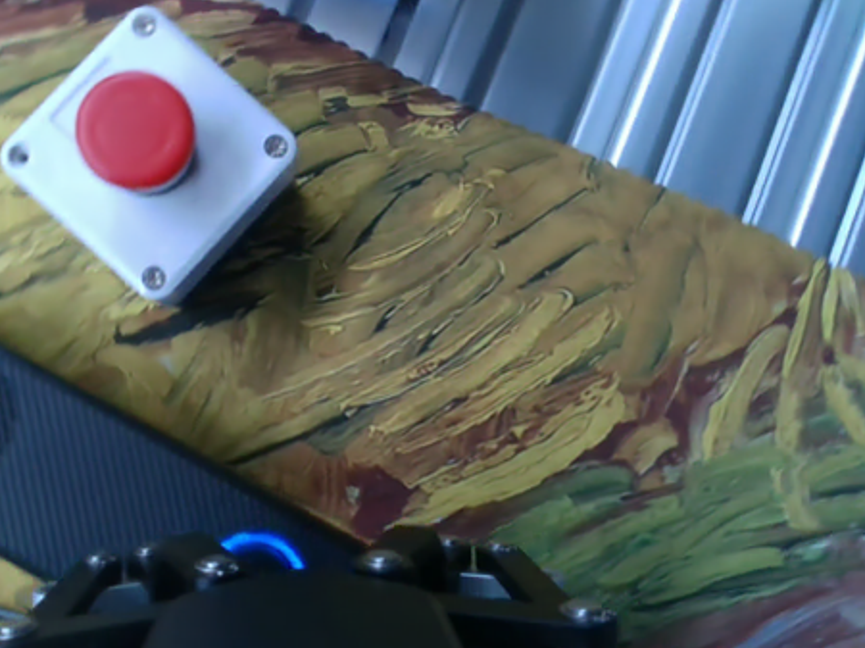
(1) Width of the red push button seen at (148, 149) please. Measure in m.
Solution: Somewhere near 0.033 m.
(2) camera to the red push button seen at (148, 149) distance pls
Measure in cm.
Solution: It's 24.6 cm away.
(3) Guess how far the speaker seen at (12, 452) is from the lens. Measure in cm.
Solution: Around 28.2 cm.
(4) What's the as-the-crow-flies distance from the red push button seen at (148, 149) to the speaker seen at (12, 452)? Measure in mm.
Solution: Estimated: 111 mm.
